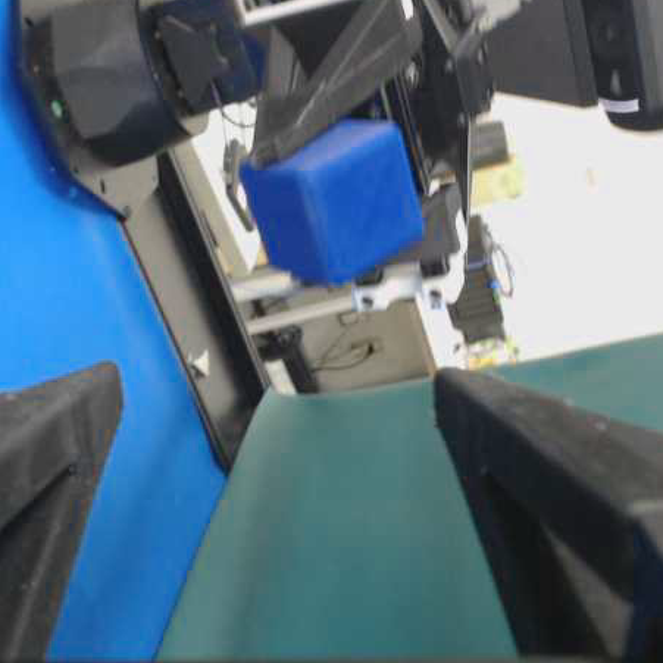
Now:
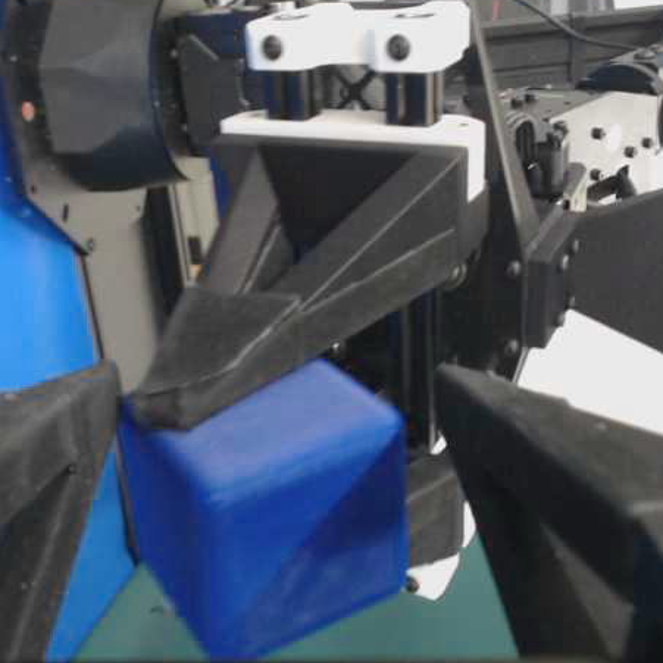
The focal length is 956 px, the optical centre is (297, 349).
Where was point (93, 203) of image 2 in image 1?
[120, 177]
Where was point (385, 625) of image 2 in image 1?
[447, 469]
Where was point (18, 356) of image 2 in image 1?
[95, 310]
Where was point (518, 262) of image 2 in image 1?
[450, 61]
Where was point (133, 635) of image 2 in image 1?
[241, 529]
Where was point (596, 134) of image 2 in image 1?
out of view
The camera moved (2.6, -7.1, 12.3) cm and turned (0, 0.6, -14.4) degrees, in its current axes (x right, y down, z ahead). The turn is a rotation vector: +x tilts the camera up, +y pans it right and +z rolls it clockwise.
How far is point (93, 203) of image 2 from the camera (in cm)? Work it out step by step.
Match in image 1: (120, 177)
Lens distortion: small
Corrected for the turn = (120, 177) rotated by (0, -0.6, 14.4) degrees = (158, 137)
Parallax in y = 137 - 203 = -66 px
Pixels from centre = 137 - 349 = -212 px
Depth = (focal length * move down - pixels from centre * move ahead) / parallax = (956 * (-7.1) - (-212) * 12.3) / (-66) = (-6787.6 - (-2607.6)) / (-66) = -4180 / (-66) = 63.3 cm
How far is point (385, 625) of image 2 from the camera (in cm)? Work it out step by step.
Match in image 1: (447, 469)
Lens distortion: small
Corrected for the turn = (447, 469) rotated by (0, -0.6, 14.4) degrees = (402, 501)
Parallax in y = 501 - 625 = -124 px
Pixels from centre = 501 - 349 = 152 px
Depth = (focal length * move down - pixels from centre * move ahead) / parallax = (956 * (-7.1) - 152 * 12.3) / (-124) = (-6787.6 - 1869.6) / (-124) = -8657.2 / (-124) = 69.8 cm
